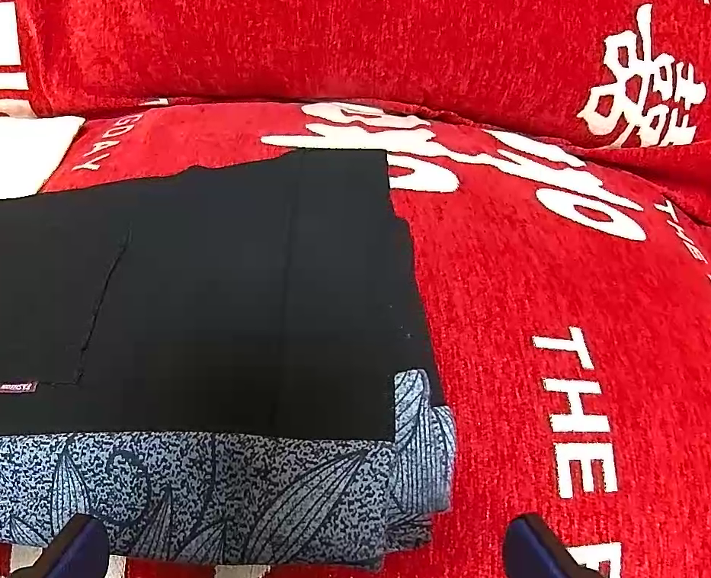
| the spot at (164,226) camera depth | 201 mm. |
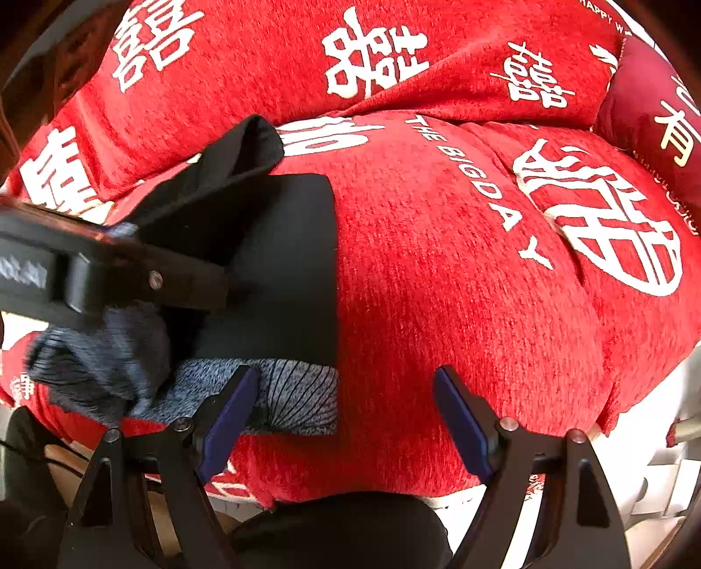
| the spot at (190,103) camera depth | 328 mm. |
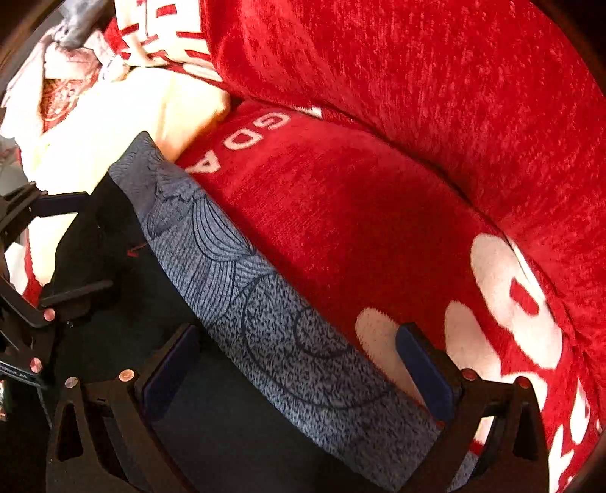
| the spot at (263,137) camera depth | 177 mm. |
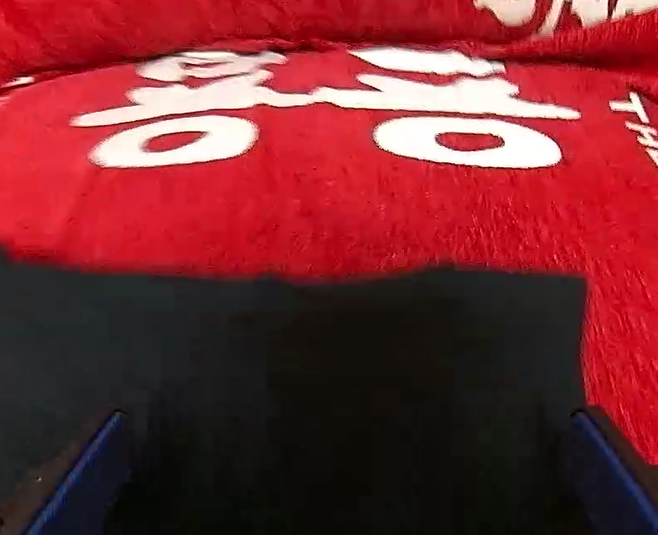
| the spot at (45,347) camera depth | 159 mm. |
